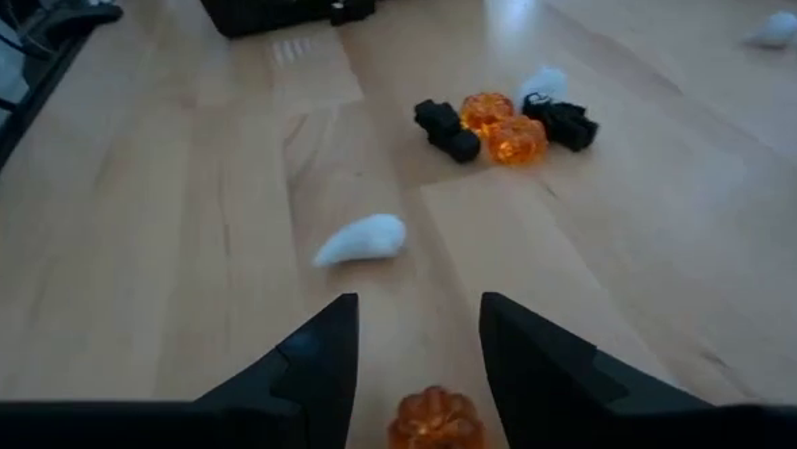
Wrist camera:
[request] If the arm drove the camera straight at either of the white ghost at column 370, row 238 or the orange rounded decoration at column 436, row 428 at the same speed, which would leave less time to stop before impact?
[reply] The orange rounded decoration
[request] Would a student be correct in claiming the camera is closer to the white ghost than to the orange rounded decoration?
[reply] No
